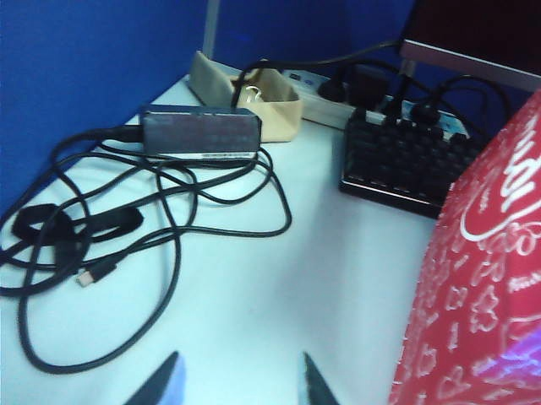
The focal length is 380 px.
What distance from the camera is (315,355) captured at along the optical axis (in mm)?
243

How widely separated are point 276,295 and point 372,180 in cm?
17.5

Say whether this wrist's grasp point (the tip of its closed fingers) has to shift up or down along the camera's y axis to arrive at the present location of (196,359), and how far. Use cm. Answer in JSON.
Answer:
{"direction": "down", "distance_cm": 5.3}

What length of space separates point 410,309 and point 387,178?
14.6 centimetres

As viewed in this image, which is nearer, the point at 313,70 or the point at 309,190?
the point at 309,190

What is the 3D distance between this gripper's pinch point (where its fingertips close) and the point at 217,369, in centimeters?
14.2

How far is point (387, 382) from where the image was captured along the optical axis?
0.240 metres

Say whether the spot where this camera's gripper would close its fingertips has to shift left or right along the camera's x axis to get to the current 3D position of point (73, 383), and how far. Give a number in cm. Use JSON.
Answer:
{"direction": "left", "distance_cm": 9.7}

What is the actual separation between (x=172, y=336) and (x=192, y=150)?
0.602 ft

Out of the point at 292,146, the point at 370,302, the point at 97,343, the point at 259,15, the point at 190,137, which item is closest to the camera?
the point at 97,343

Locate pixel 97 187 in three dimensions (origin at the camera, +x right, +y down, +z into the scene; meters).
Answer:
(-0.149, -0.013, 0.320)

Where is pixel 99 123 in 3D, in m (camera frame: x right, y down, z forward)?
(-0.168, -0.075, 0.363)

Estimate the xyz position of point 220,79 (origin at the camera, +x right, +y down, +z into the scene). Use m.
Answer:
(-0.067, -0.145, 0.448)

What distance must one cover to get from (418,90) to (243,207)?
0.321 m

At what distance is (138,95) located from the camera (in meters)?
0.420

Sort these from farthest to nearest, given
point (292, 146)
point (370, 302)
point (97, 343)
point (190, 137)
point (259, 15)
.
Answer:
point (259, 15)
point (292, 146)
point (190, 137)
point (370, 302)
point (97, 343)

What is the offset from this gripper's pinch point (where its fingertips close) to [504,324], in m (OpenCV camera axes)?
(0.088, 0.004, 0.040)

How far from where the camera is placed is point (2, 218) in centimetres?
26.7

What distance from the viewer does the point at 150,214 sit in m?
0.308

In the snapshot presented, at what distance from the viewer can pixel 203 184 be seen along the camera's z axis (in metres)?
0.342

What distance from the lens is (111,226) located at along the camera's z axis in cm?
28.2

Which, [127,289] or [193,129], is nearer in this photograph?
[127,289]

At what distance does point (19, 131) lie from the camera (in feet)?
0.861

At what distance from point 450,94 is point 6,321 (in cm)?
56.3

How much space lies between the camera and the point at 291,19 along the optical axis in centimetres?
55.4

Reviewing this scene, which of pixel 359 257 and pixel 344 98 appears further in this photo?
pixel 344 98

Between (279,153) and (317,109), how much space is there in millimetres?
116
